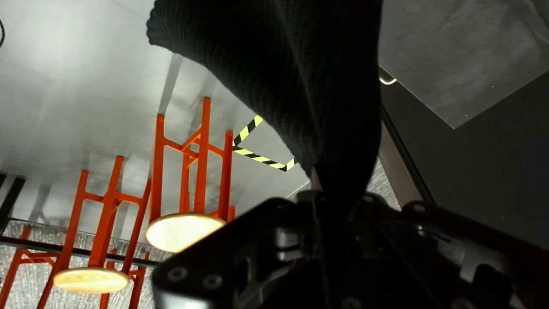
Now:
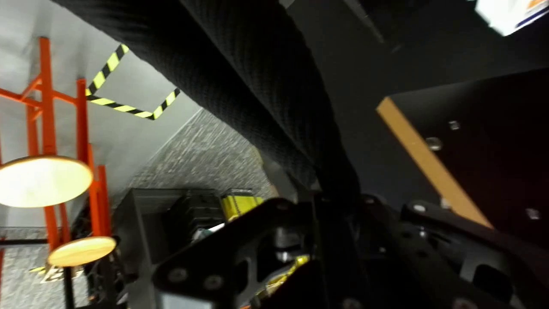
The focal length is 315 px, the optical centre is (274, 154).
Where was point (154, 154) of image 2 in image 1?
hidden
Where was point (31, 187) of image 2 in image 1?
[178, 237]
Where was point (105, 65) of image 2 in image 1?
[252, 121]
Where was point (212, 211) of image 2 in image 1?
hidden
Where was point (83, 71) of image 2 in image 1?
[232, 125]
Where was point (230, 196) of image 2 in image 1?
hidden
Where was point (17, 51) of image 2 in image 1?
[186, 107]
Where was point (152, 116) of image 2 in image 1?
[284, 168]
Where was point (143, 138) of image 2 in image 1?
[272, 186]
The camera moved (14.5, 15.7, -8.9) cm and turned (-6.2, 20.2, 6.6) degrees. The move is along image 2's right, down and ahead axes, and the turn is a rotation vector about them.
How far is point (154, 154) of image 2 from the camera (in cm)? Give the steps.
Same point in image 1: hidden, so can't triangulate
Estimated depth: about 258.2 cm
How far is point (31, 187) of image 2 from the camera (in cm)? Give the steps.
Same point in image 1: (178, 237)
Lens distortion: small
Corrected for the turn = (178, 237) rotated by (6.2, -20.2, -6.6) degrees = (52, 232)
Shift in y = 232 - 187 = 45 px
Pixels from centre = 232 - 154 = 78 px
Depth = (focal length * move down - pixels from centre * move ahead) / shift = (315 * 15.7 - 78 * (-8.9)) / 45 = (4945.5 - (-694.2)) / 45 = 5639.7 / 45 = 125.3 cm
